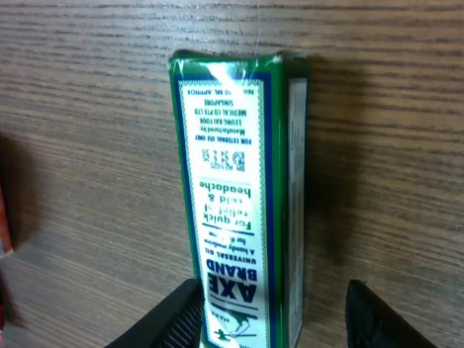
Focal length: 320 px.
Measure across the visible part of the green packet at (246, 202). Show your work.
Physical size ~ 3.3 cm
Edge pixels: (185, 202), (302, 203)
Size in pixels = sqrt((302 - 185)**2 + (203 - 202)**2) = 117 px
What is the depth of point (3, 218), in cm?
16.6
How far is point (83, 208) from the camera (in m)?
0.147
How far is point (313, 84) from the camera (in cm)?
9.3
